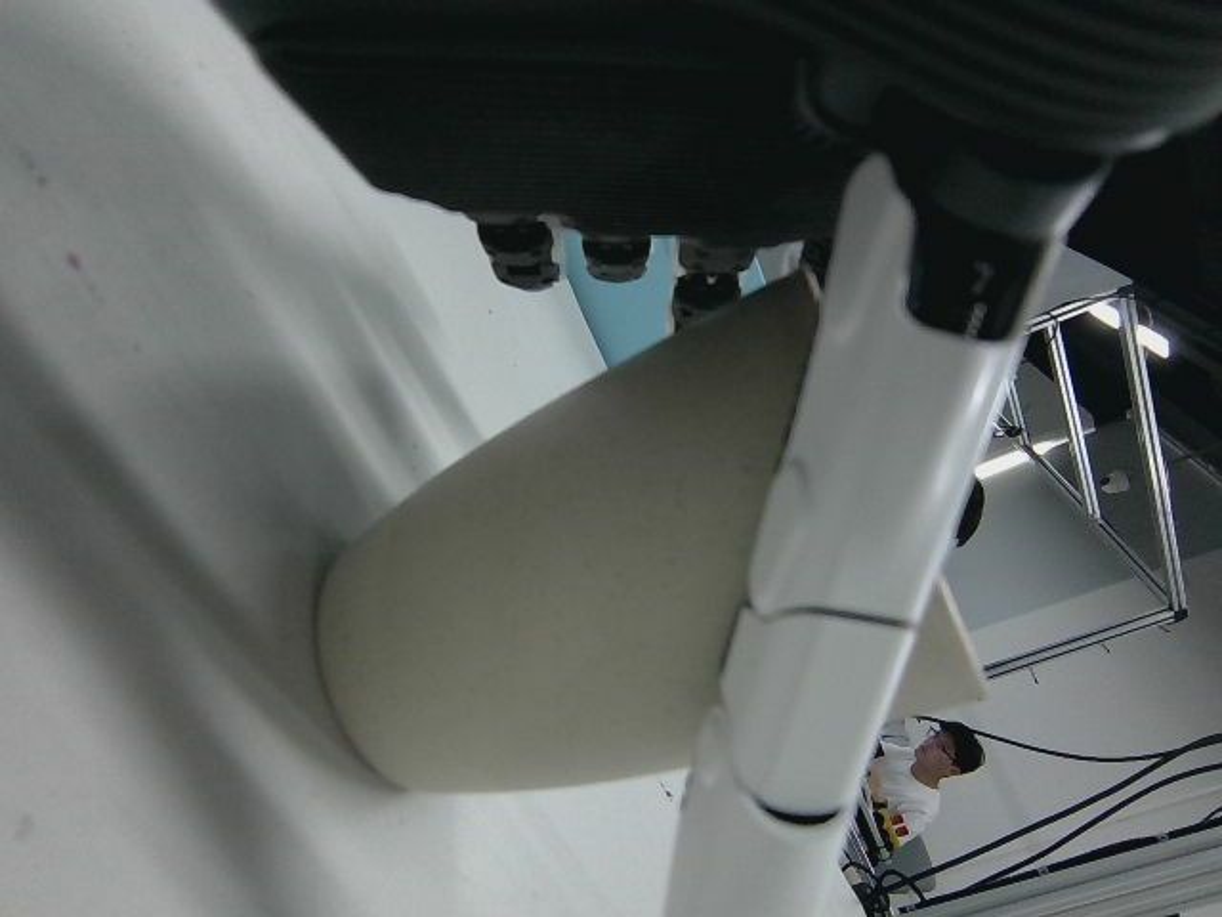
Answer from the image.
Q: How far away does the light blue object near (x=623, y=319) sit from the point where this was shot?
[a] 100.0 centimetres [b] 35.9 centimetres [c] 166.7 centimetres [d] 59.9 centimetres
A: d
